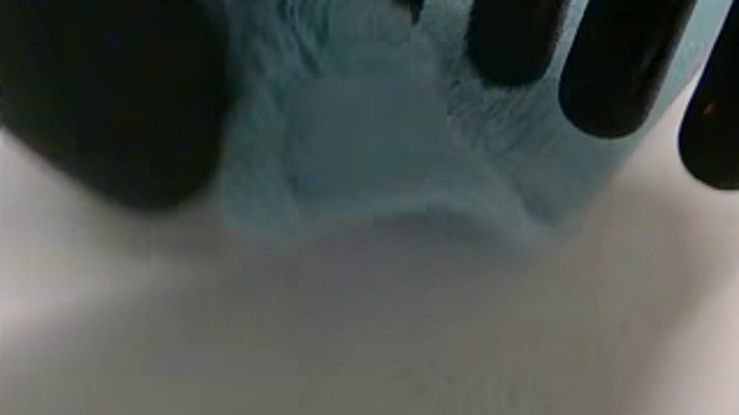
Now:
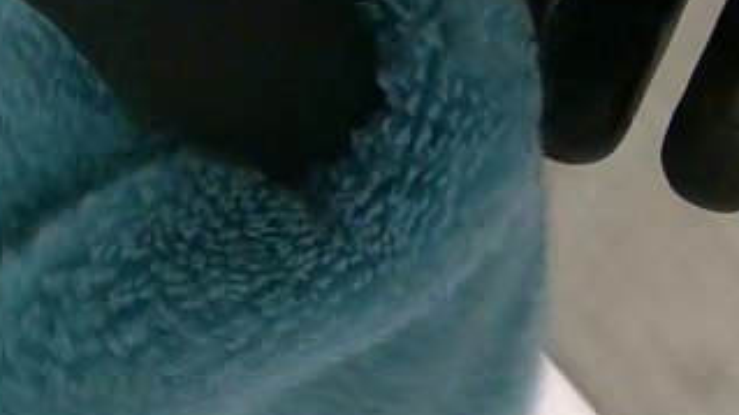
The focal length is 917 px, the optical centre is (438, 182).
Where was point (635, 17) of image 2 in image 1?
moved
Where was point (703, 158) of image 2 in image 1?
moved
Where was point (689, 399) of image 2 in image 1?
out of view
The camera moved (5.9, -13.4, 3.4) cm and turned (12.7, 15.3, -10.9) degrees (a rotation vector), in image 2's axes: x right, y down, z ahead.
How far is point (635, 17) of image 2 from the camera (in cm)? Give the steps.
Match in image 1: it moved, so can't triangulate
Depth ≈ 13.7 cm
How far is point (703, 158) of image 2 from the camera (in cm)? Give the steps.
Match in image 1: it moved, so can't triangulate
Depth ≈ 12.5 cm
